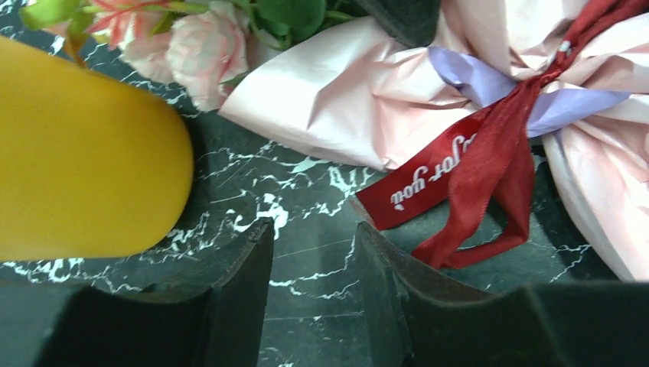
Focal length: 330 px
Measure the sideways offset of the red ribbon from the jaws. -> Right: 0.067 meters.
